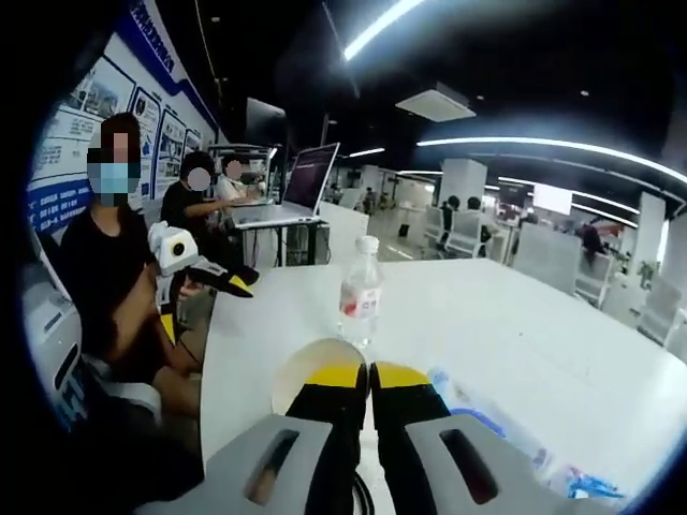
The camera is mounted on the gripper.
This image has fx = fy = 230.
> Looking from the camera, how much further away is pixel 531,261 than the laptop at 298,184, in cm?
33.5 centimetres.
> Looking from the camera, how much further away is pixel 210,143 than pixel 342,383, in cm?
353.6 centimetres.
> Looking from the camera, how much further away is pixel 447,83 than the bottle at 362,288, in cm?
192.0 centimetres.
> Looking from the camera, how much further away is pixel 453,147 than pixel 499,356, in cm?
419.6 centimetres.
